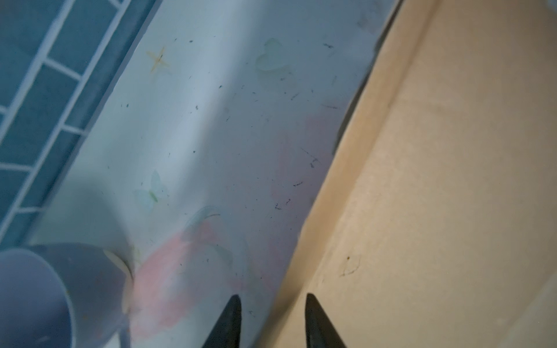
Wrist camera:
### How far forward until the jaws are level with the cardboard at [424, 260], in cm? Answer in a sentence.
In the gripper's forward direction, the gap from the tips to the cardboard at [424, 260] measures 5.1 centimeters.

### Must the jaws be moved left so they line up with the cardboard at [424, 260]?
no

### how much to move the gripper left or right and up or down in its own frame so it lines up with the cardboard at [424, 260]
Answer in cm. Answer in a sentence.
It's 12.2 centimeters to the right and 2.7 centimeters down in the gripper's frame.

